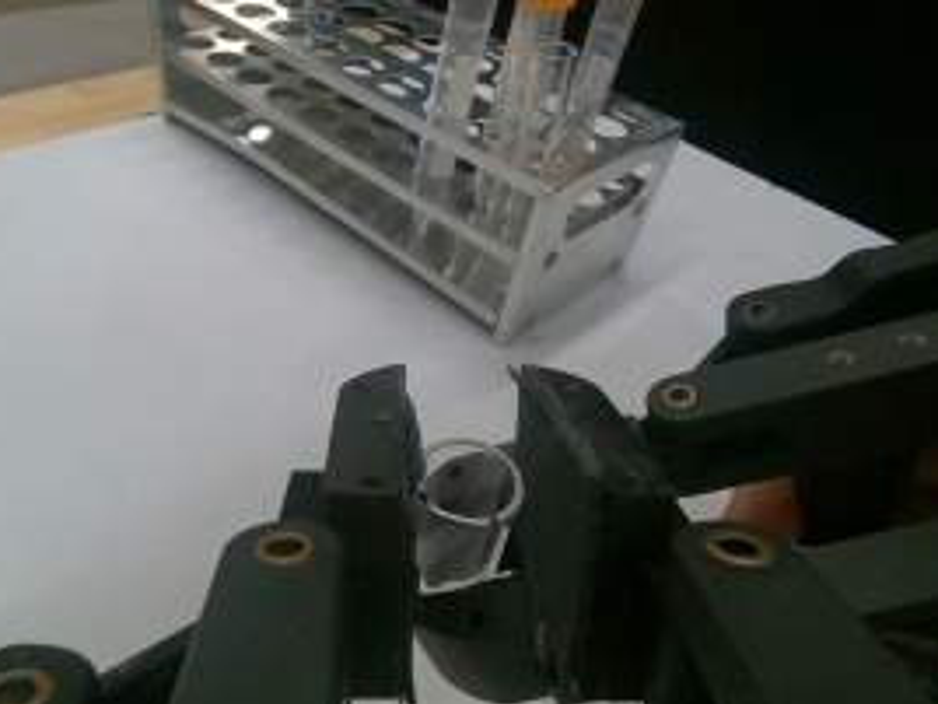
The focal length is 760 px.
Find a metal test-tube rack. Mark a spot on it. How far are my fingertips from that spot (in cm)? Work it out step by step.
Where the fingertips would meet: pixel (451, 433), depth ≈ 11.2 cm
Metal test-tube rack: pixel (267, 103), depth ≈ 35.3 cm
Forward = object depth - fingertip depth = 35.3 - 11.2 = 24.1 cm
Right of the fingertips ≈ -6.4 cm
Down from the fingertips ≈ -15.0 cm
Total distance = √(forward² + right² + down²) = √(24.1² + (-6.4)² + (-15.0)²) = 29.1 cm
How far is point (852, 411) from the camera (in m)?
0.115
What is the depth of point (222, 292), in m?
0.318
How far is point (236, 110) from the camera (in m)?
0.378
